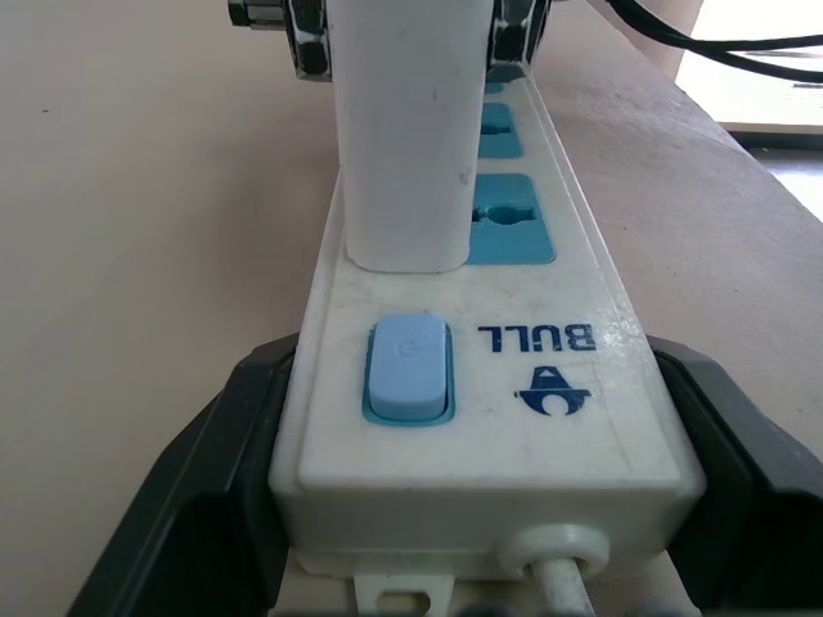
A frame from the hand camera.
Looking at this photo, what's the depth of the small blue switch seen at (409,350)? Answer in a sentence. From where the picture was taken, the small blue switch seen at (409,350) is about 7.5 centimeters away.
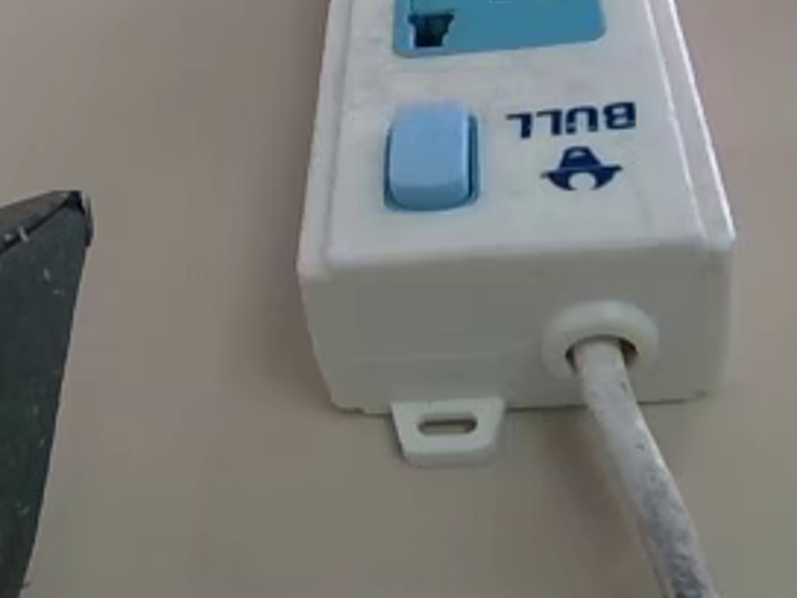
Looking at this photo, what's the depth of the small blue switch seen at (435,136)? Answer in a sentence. From where the picture was taken, the small blue switch seen at (435,136) is about 14.6 centimeters away.
